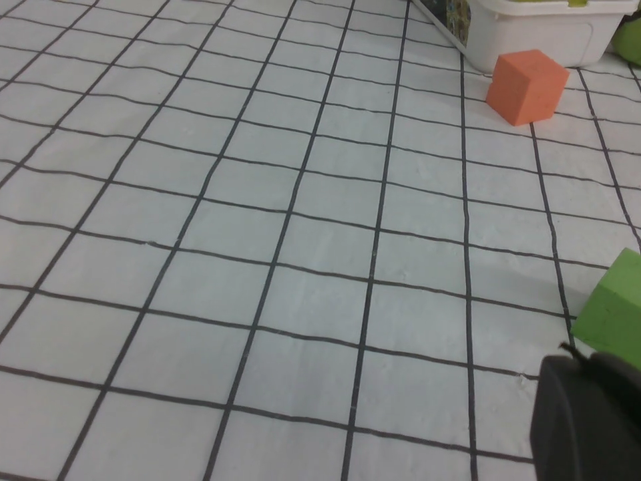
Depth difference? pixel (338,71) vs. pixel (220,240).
~150 mm
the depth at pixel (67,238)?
~306 mm
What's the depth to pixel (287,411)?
~244 mm
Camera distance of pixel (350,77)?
~460 mm
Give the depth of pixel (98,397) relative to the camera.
~242 mm
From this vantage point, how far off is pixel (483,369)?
~269 mm
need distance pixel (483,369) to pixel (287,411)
~91 mm
